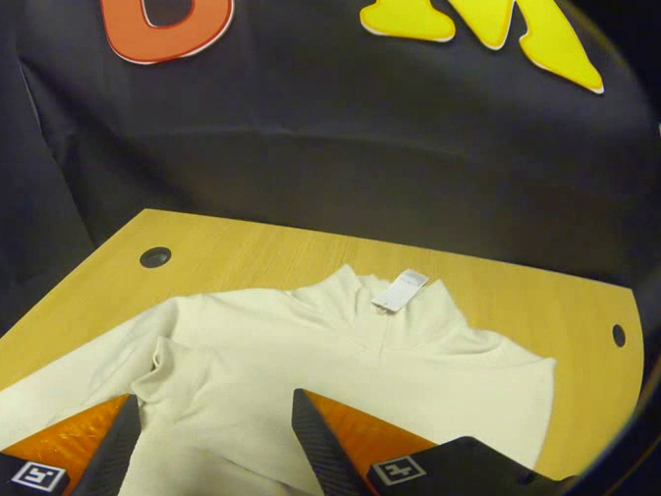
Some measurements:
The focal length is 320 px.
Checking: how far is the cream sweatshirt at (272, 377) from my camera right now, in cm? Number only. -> 29.6
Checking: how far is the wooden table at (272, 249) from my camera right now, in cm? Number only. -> 49.1
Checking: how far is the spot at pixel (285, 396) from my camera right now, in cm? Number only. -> 27.9
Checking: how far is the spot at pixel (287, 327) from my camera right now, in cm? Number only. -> 35.3
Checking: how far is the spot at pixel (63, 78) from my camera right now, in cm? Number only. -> 38.6
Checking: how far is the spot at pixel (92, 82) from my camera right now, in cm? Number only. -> 39.9
